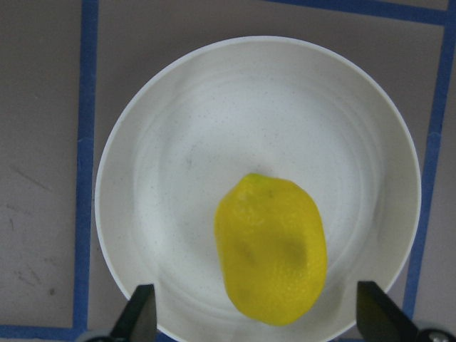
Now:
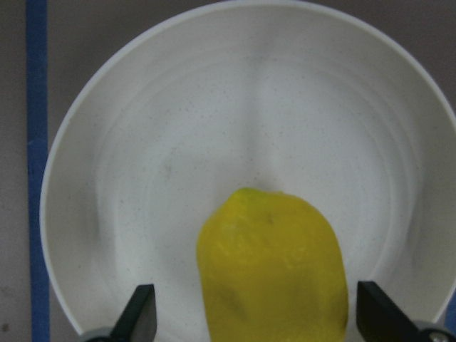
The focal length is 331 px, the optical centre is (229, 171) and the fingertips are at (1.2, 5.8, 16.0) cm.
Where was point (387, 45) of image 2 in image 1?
[355, 71]
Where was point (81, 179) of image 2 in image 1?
[123, 169]
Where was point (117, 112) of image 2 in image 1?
[152, 118]
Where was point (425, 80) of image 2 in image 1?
[382, 96]
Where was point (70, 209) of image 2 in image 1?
[114, 191]
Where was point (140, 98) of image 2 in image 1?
[169, 107]
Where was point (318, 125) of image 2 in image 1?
[305, 129]
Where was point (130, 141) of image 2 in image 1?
[160, 140]
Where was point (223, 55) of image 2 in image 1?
[233, 75]
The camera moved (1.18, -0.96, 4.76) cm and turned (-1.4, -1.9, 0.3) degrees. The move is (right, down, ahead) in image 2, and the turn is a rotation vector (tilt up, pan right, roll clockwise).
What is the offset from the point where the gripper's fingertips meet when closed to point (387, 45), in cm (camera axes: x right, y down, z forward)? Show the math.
Same point in image 1: (355, 71)
Lens distortion: small
Without the rotation = (355, 71) rotated by (1.4, 1.9, -0.3) degrees = (368, 60)
Shift in x = 368 - 387 = -19 px
Pixels from centre = 368 - 229 = 139 px
Depth = (focal length · move right - pixels from centre · move ahead) / shift = (331 · 1.18 - 139 · 4.76) / (-19) = (390.58 - 661.64) / (-19) = -271.06 / (-19) = 14.3 cm
Right of the camera = (x - centre x) · depth / focal length = (387 - 229) · 14.3 / 331 = 6.8 cm
Down from the camera = (y - centre y) · depth / focal length = (45 - 171) · 14.3 / 331 = -5.4 cm
Offset = (right, down, depth) - fingertips = (6.8, -5.4, 14.3) - (1.2, 5.8, 16.0) = (5.6, -11.2, -1.7) cm
Between the fingers? no
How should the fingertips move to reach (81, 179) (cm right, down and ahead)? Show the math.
Same point in image 1: (123, 169)
Lens distortion: small
Without the rotation = (123, 169) rotated by (1.4, 1.9, -0.3) degrees = (135, 161)
Shift in x = 135 - 81 = 54 px
Pixels from centre = 135 - 229 = -94 px
Depth = (focal length · move right - pixels from centre · move ahead) / shift = (331 · 1.18 - (-94) · 4.76) / 54 = (390.58 - (-447.44)) / 54 = 838.02 / 54 = 15.5 cm
Right of the camera = (x - centre x) · depth / focal length = (81 - 229) · 15.5 / 331 = -6.9 cm
Down from the camera = (y - centre y) · depth / focal length = (179 - 171) · 15.5 / 331 = 0.4 cm
Offset = (right, down, depth) - fingertips = (-6.9, 0.4, 15.5) - (1.2, 5.8, 16.0) = (-8.1, -5.4, -0.5) cm
Between the fingers? no
